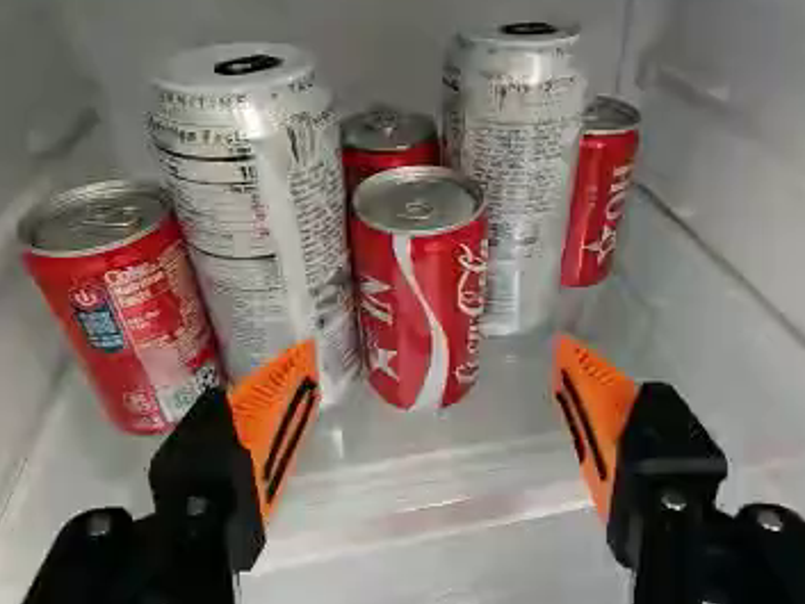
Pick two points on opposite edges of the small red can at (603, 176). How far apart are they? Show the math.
True span ≈ 10.8 cm
Edge pixels: (587, 284), (615, 99)
Apparent span = √((615 - 587)² + (284 - 99)²) = 187 px
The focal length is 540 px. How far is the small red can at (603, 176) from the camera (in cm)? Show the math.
Depth = focal length · true span / apparent span = 540 · 10.8 / 187 = 31.2 cm
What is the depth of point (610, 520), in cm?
13.8
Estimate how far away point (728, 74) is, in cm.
32.4
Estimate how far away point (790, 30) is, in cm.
27.8
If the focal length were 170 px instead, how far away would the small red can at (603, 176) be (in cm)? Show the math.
Depth = focal length · true span / apparent span = 170 · 10.8 / 187 = 9.8 cm
